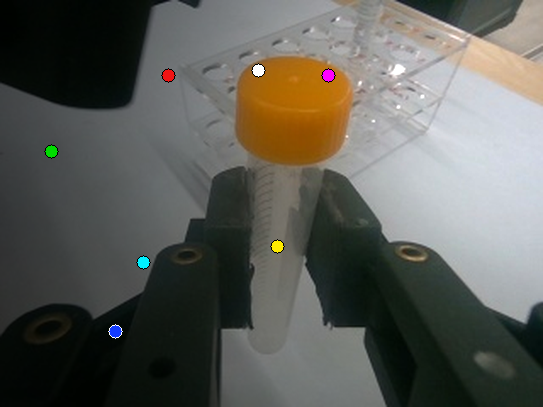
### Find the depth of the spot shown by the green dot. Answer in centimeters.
~25.3 cm

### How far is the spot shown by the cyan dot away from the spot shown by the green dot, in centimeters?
~12.1 cm

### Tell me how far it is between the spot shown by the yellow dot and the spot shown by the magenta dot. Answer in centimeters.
~3.6 cm

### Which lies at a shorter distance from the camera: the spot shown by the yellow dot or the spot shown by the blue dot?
The spot shown by the blue dot

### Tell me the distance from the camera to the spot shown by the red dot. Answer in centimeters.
~31.7 cm

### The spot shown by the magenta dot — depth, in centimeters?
~6.4 cm

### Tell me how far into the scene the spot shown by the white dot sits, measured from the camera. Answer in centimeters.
~6.4 cm

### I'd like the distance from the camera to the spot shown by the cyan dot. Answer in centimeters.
~20.3 cm

